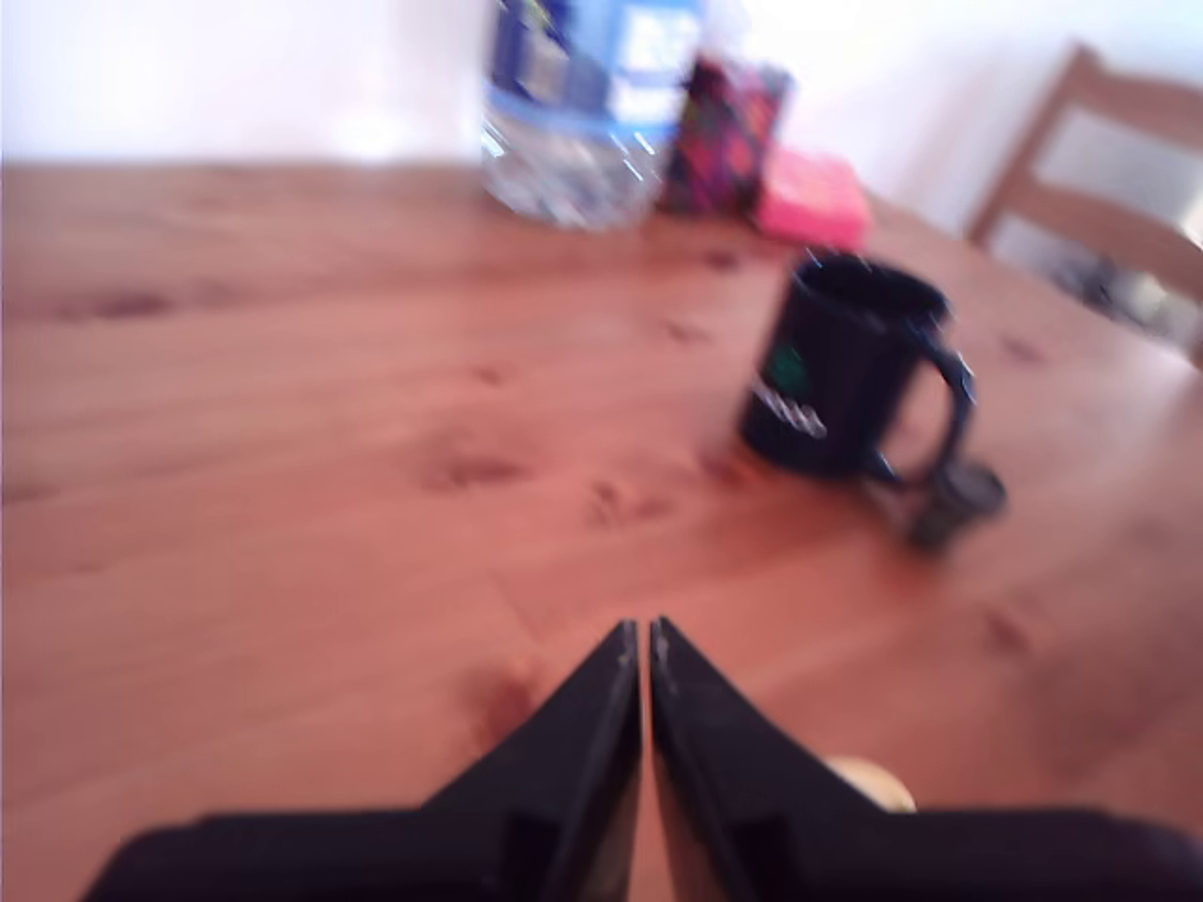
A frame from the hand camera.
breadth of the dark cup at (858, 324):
4.0 inches
